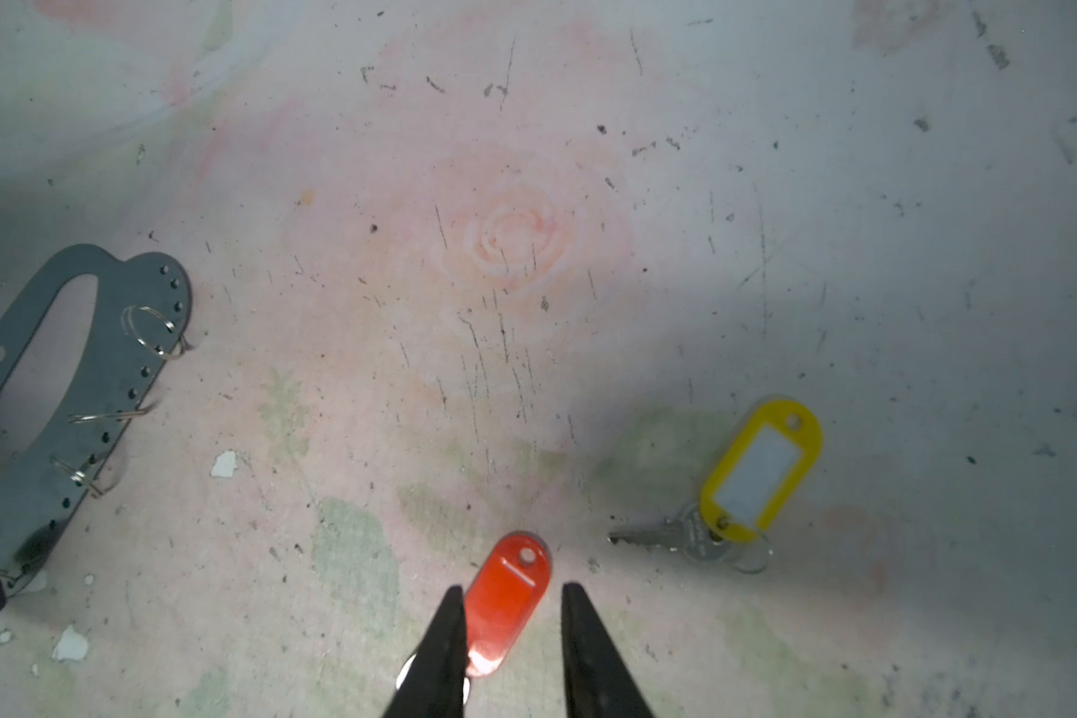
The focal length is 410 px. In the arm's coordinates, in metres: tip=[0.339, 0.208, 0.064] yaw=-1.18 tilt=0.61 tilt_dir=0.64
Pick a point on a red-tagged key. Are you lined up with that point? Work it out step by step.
Red-tagged key: pixel (509, 586)
Where the gripper would land if lowered vertically: (529, 545)
Offset right in the image ≈ -0.007 m
Offset up in the image ≈ -0.013 m
Image right, in the arm's axes = (cos(yaw), sin(yaw)) = (cos(-1.18), sin(-1.18)) = (0.381, -0.925)
Image up, in the arm's axes = (-sin(yaw), cos(yaw)) = (0.925, 0.381)
Move = offset right · image right + offset up · image up = -0.007 · (0.381, -0.925) + (-0.013) · (0.925, 0.381) = (-0.015, 0.002) m
Target = tip + move = (0.339, 0.208) + (-0.015, 0.002) = (0.324, 0.210) m
Distance to move = √((-0.015)² + 0.002²) = 0.015 m
Lined up (within 0.02 m)? 0.015 < 0.02, so yes
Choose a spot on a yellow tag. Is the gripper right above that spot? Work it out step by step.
Yellow tag: pixel (774, 451)
Where the gripper would land if lowered vertically: (529, 545)
Offset right in the image ≈ 0.083 m
Offset up in the image ≈ 0.031 m
Image right, in the arm's axes = (cos(yaw), sin(yaw)) = (cos(-1.18), sin(-1.18)) = (0.381, -0.925)
Image up, in the arm's axes = (-sin(yaw), cos(yaw)) = (0.925, 0.381)
Move = offset right · image right + offset up · image up = 0.083 · (0.381, -0.925) + 0.031 · (0.925, 0.381) = (0.060, -0.065) m
Target = tip + move = (0.339, 0.208) + (0.060, -0.065) = (0.399, 0.143) m
Distance to move = √(0.060² + (-0.065)²) = 0.088 m
Lined up (within 0.02 m)? 0.088 ≥ 0.02, so no
